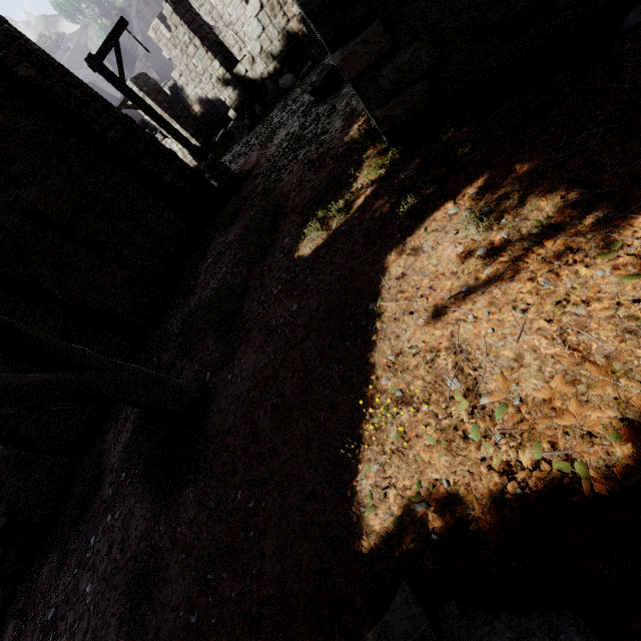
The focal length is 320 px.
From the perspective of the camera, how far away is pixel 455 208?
3490 millimetres

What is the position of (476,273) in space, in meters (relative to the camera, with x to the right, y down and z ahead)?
(1.42, -0.42, 2.91)

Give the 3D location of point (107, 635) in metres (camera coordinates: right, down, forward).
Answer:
(-2.53, 3.74, 3.80)

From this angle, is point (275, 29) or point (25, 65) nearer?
point (25, 65)

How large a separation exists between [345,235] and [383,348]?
7.16 ft

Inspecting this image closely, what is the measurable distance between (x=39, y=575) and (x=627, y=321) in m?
9.36

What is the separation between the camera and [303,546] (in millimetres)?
2699

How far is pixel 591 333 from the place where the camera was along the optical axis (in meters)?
2.10

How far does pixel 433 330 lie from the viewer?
2902 millimetres

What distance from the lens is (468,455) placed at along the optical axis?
7.29 ft

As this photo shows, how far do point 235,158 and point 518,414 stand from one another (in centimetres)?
1522

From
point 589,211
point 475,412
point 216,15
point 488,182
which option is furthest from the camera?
point 216,15

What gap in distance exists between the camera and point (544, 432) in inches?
77.7

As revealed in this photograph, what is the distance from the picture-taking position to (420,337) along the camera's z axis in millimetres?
2977

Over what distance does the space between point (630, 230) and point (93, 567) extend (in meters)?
7.51

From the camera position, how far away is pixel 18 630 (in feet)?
17.6

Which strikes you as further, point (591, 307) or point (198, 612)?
point (198, 612)

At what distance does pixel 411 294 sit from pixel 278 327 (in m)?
2.13

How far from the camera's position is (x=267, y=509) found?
124 inches

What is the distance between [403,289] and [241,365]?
108 inches

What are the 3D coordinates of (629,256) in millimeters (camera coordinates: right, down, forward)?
(2099, -432, 2178)

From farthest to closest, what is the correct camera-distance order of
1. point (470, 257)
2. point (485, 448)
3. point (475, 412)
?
point (470, 257), point (475, 412), point (485, 448)

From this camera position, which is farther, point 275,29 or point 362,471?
point 275,29
